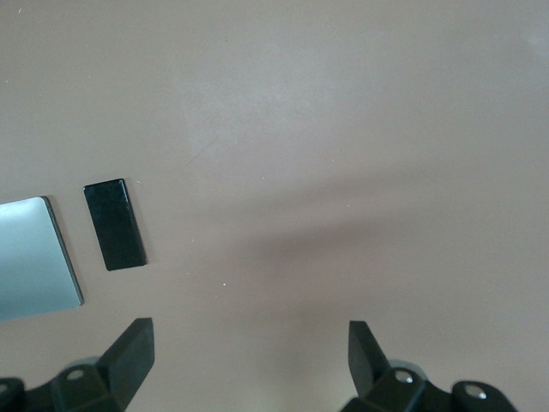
Query: Width of the phone at pixel <107, 197> please. Round it.
Result: approx. 3 inches
Query: how far away is the phone at pixel <107, 197> from the camera in this shot
Round it.
Result: approx. 22 inches
Query: How long do you think the phone at pixel <107, 197> is? Round it.
Result: approx. 6 inches
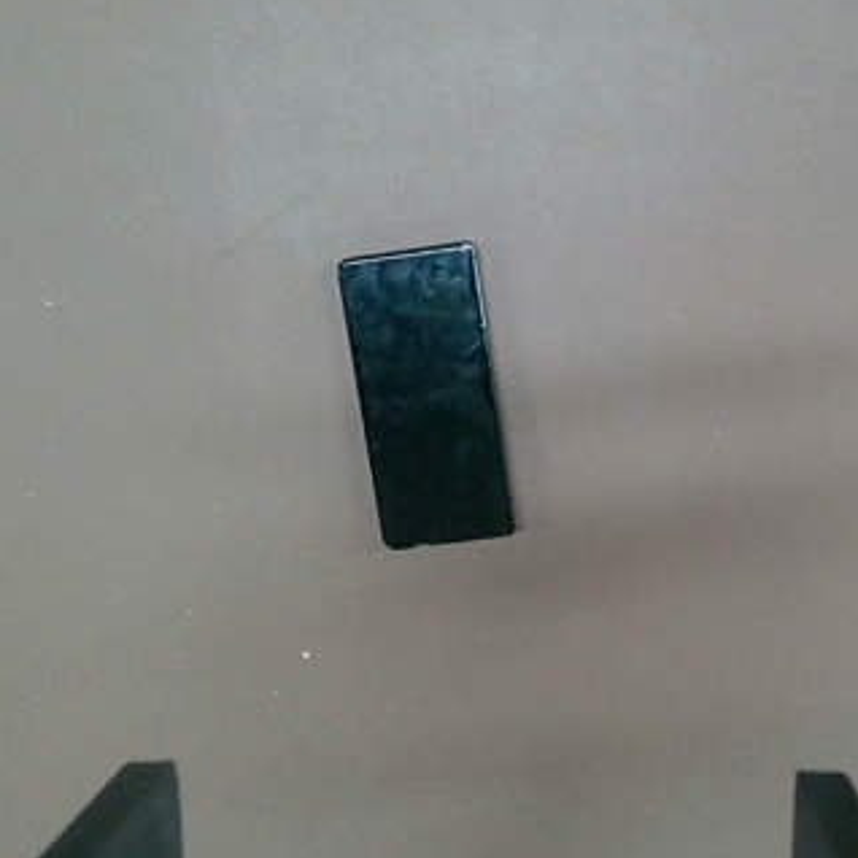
Query: how far away is the phone at pixel <411, 303> from the camera in this shot
Round it.
Result: approx. 21 inches
